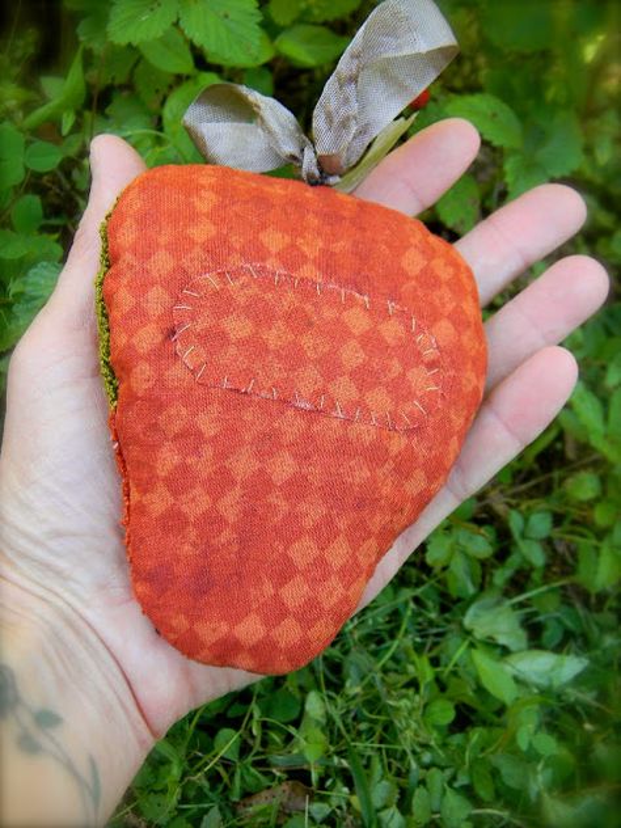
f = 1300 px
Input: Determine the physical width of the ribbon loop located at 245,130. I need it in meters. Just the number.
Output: 0.02
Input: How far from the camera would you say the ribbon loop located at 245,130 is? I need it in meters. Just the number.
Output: 0.32
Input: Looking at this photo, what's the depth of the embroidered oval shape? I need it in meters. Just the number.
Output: 0.30
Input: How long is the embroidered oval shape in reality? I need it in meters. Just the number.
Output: 0.06
